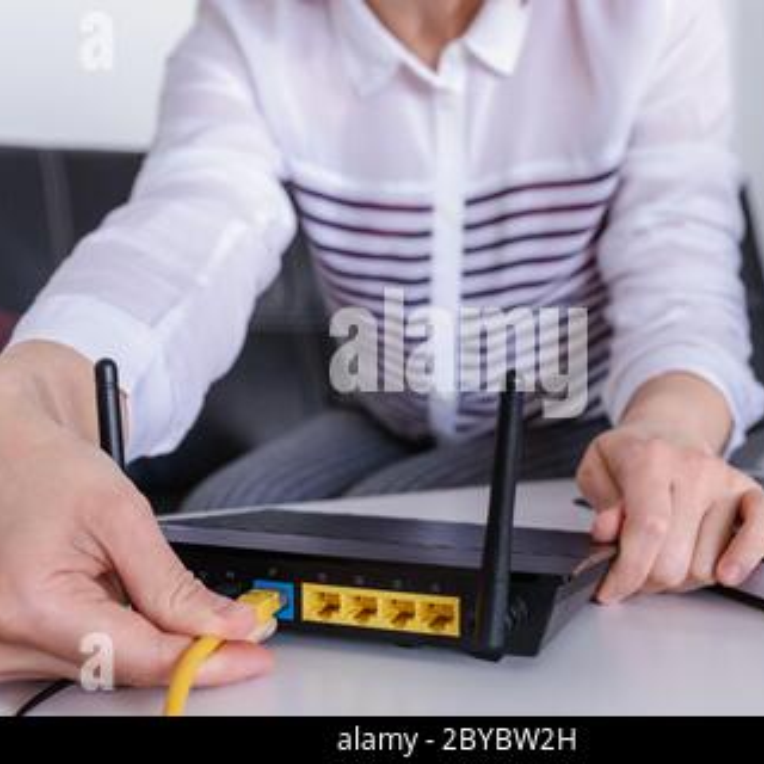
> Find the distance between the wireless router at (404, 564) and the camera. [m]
That's 0.906 m.
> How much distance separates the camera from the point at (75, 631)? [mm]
It's roughly 877 mm from the lens.
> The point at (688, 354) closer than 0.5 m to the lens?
No
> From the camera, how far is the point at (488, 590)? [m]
That's 0.886 m.
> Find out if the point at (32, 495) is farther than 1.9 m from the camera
No
